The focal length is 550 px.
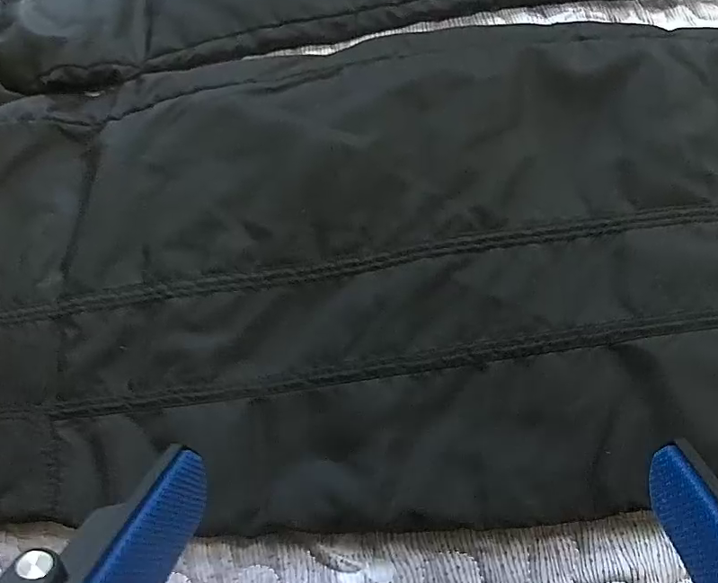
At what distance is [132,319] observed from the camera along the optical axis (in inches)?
6.07

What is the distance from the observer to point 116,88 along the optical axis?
0.626 feet

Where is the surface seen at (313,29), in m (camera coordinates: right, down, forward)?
(-0.019, -0.094, 0.183)

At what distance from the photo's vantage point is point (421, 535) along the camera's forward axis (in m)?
0.12

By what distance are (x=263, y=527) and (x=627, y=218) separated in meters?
0.12

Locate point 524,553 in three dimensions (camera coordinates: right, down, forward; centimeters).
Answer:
(3.8, 6.4, 11.8)

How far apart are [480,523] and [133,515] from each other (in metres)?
0.08

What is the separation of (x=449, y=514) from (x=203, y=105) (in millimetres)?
145

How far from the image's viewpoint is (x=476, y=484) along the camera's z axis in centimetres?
12.2

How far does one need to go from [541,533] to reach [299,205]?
0.352 ft

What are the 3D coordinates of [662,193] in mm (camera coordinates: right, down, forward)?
(81, -27, 130)

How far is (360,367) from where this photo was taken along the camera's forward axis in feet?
0.45

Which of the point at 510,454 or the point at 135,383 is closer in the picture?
the point at 510,454

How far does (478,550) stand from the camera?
0.12 metres

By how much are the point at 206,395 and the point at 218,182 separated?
0.06 metres

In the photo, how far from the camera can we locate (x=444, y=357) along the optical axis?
13.2cm

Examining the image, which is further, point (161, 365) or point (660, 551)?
point (161, 365)

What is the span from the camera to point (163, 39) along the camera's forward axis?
194mm

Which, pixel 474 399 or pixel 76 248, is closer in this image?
pixel 474 399

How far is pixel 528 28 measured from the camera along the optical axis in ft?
0.52

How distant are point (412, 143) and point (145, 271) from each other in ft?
0.28
